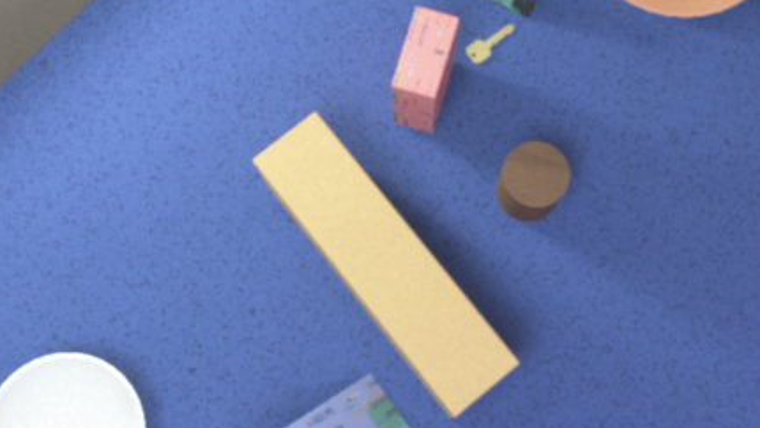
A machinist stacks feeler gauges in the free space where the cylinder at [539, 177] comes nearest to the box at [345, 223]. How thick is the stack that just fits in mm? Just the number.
85
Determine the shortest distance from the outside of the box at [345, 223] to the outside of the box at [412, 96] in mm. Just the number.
60
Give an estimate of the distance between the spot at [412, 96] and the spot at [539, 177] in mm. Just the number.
124
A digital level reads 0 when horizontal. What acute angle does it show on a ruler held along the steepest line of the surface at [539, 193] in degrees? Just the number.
0
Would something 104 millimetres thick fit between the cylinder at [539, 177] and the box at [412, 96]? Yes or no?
No
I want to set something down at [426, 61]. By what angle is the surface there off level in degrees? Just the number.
0
